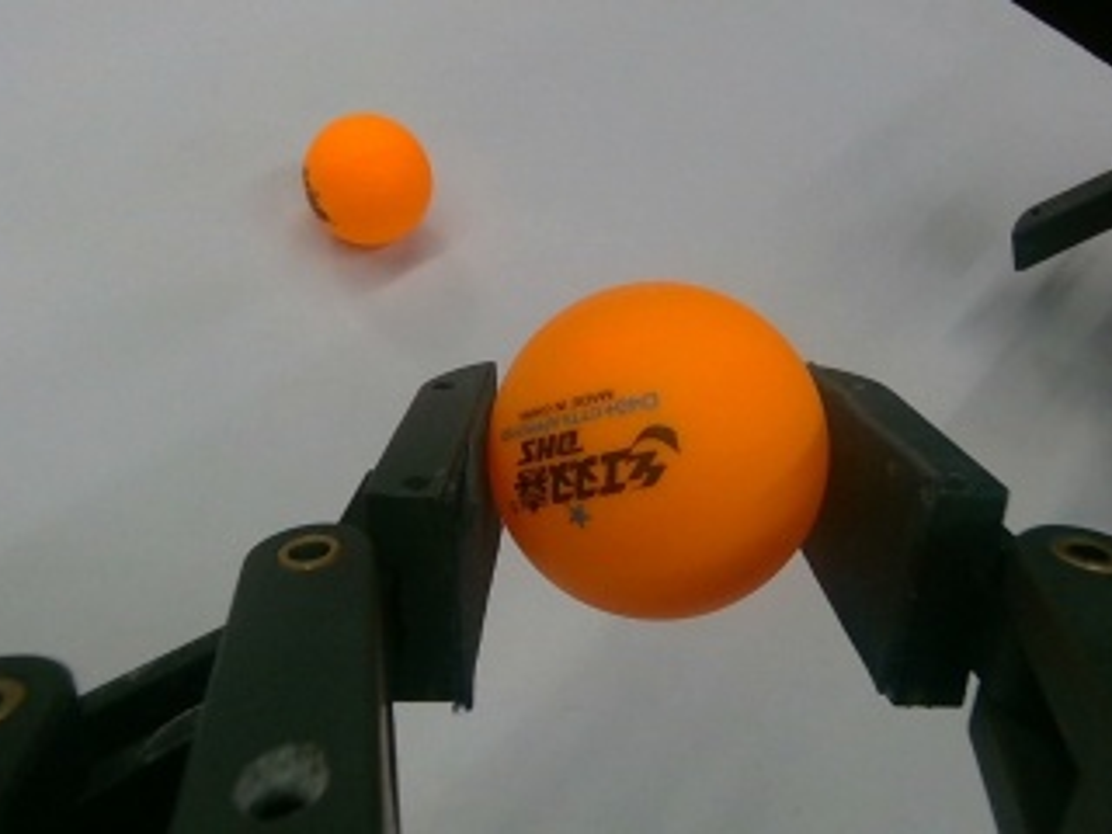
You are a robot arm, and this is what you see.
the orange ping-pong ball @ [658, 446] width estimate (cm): 4.0
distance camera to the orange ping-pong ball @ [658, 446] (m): 0.082
